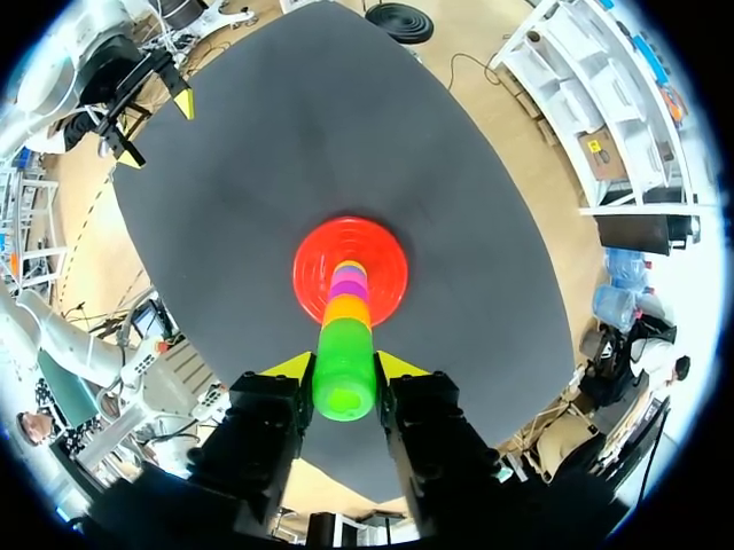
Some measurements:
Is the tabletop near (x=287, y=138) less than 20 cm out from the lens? no
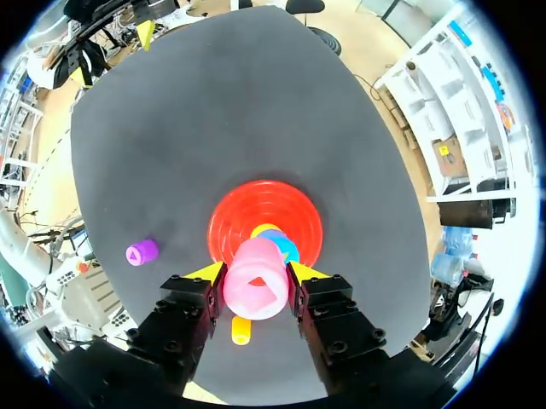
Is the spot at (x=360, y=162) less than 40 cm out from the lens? yes
